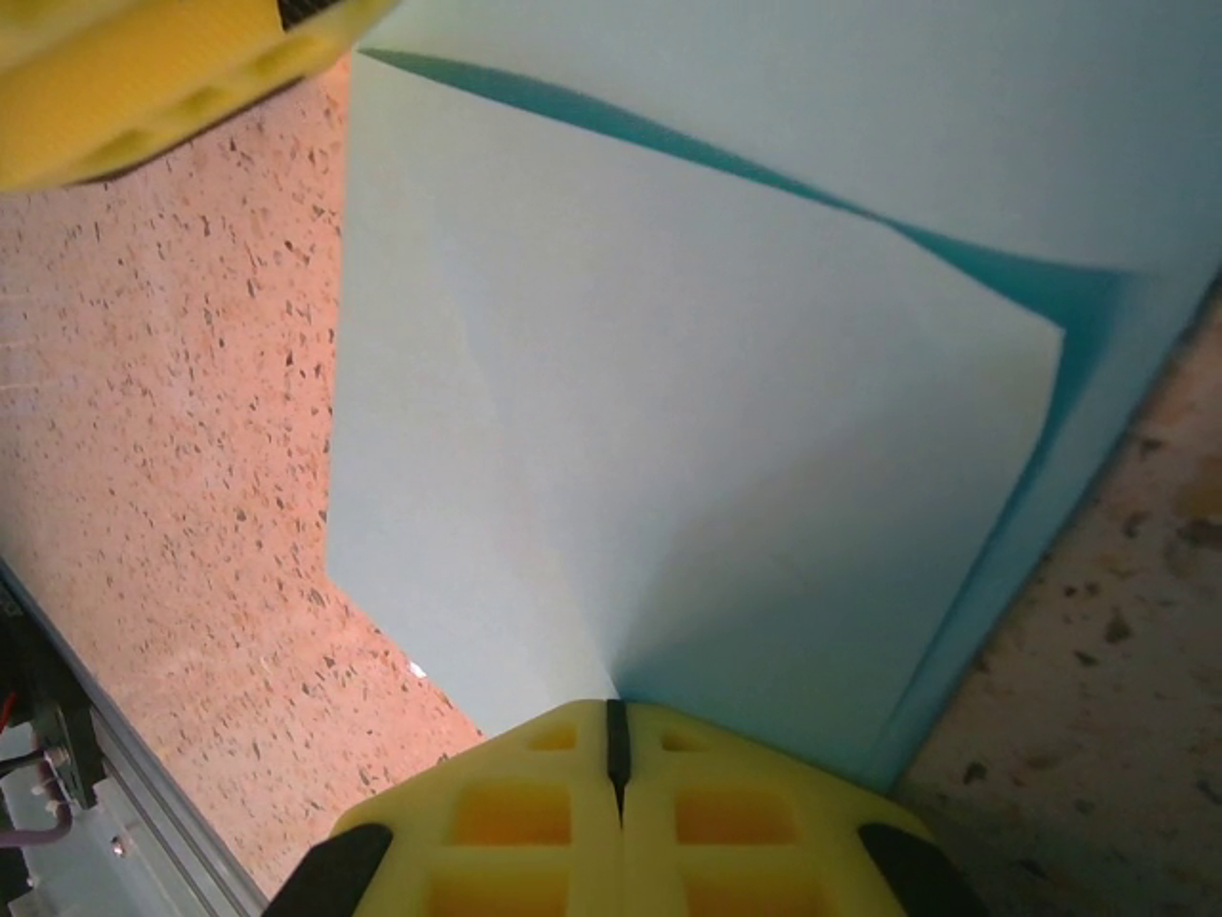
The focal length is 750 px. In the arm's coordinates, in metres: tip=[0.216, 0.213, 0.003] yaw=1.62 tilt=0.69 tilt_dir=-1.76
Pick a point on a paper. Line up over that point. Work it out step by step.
Paper: at (669, 421)
Spot straight below the gripper: (633, 737)
Gap right in the image ~ 0.005 m
Gap up in the image ~ 0.042 m
Image right, in the arm's axes = (cos(yaw), sin(yaw)) = (cos(1.62), sin(1.62)) = (-0.049, 0.999)
Image up, in the arm's axes = (-sin(yaw), cos(yaw)) = (-0.999, -0.049)
Move = gap right * image right + gap up * image up = 0.005 * (-0.049, 0.999) + 0.042 * (-0.999, -0.049) = (-0.042, 0.003) m
Goal = tip + move = (0.216, 0.213) + (-0.042, 0.003) = (0.174, 0.216) m
Length of the move = sqrt((-0.042)**2 + 0.003**2) = 0.042 m
Already lined up (within 0.02 m)? 0.042 >= 0.02, so no
